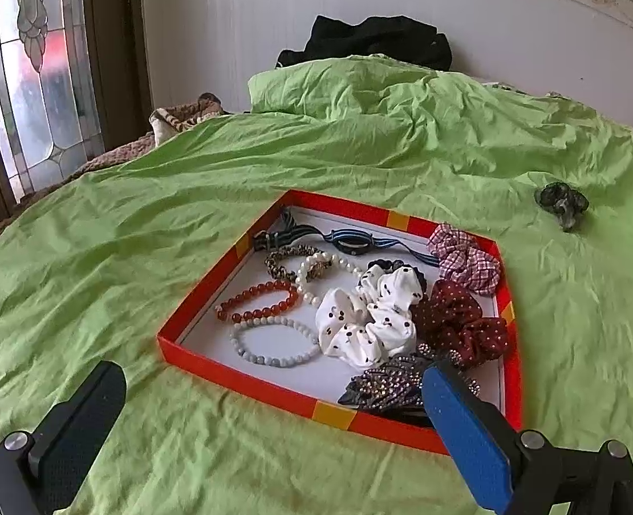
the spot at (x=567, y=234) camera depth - 460 mm
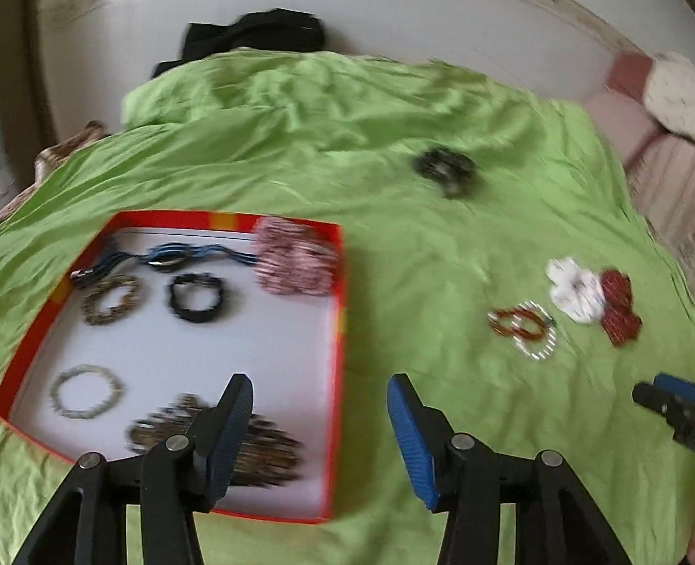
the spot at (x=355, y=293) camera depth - 283 mm
